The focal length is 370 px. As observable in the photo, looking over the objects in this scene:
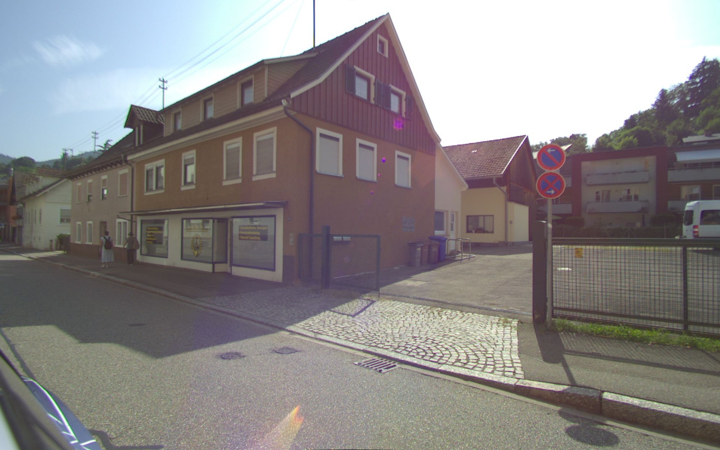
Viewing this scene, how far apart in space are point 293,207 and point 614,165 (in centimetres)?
4345

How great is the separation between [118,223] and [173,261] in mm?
7247

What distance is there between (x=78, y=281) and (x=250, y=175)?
309 inches

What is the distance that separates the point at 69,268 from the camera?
18.9 meters

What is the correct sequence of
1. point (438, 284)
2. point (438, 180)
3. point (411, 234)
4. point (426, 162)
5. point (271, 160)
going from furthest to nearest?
1. point (438, 180)
2. point (426, 162)
3. point (411, 234)
4. point (271, 160)
5. point (438, 284)

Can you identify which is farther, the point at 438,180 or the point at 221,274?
the point at 438,180

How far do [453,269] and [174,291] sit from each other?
31.5ft

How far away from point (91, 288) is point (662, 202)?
157ft

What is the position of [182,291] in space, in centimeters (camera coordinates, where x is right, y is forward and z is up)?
(-490, 1066, -187)

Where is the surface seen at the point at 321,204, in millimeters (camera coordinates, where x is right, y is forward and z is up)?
(-1039, 11808, 594)

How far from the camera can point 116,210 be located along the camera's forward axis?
69.3 feet

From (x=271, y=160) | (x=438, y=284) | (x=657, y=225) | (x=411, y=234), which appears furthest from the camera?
(x=657, y=225)

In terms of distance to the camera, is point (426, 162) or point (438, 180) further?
point (438, 180)

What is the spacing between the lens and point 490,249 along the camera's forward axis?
986 inches

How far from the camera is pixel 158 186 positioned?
700 inches

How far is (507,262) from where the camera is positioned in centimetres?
1615

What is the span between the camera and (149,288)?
11288 mm

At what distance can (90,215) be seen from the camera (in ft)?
79.3

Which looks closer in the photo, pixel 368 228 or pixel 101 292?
pixel 101 292

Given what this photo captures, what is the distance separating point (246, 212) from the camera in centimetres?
1260

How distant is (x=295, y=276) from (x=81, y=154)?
3898cm

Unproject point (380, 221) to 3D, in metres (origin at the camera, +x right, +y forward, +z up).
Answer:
(0.99, 14.14, 0.09)

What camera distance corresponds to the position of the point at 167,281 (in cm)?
1309
